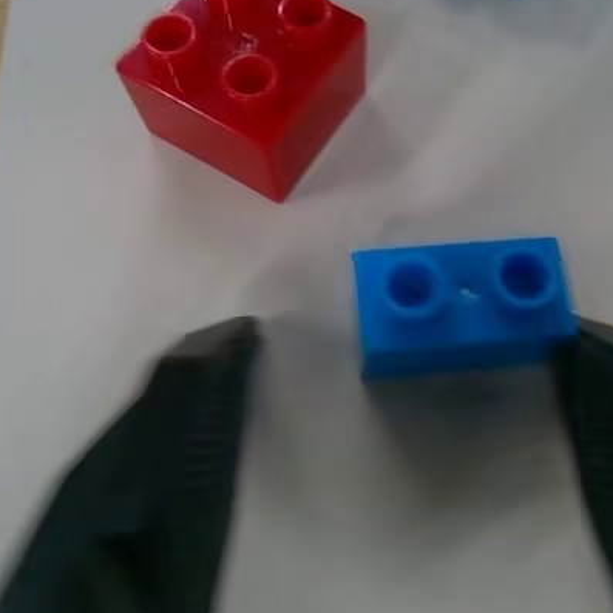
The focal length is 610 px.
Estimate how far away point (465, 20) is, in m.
0.138
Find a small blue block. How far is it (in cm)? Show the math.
Location: (460, 306)
Edge pixels: (358, 315), (570, 295)
Size in the image = √((570 − 358)² + (315 − 295)²) = 213 px
True size ≈ 3.3 cm
Depth = focal length × true size ÷ size in the image = 610 × 3.3 ÷ 213 = 9.5 cm
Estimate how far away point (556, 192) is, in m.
0.122
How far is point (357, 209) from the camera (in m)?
0.120
